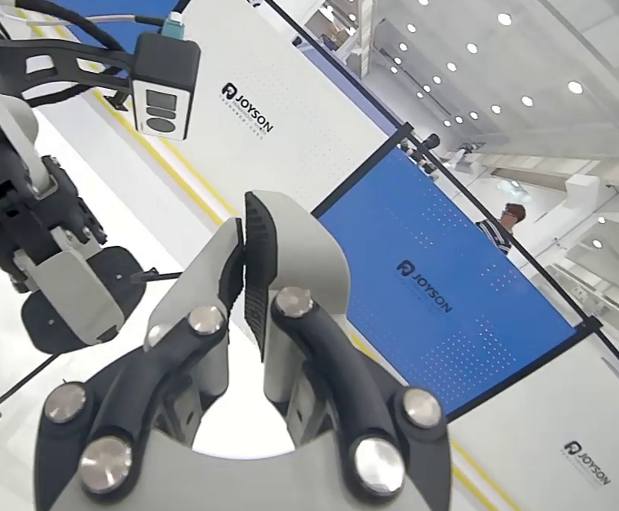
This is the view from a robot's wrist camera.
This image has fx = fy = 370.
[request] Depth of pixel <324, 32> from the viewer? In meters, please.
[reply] Roughly 4.801 m.
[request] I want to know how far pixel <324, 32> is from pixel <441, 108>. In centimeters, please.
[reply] Roughly 203.5 cm.
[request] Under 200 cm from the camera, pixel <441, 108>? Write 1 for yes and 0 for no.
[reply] 0
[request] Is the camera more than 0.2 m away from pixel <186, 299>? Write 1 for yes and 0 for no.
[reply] 0
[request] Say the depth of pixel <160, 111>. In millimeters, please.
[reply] Roughly 196 mm.
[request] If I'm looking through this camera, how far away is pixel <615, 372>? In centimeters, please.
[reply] Roughly 149.6 cm.
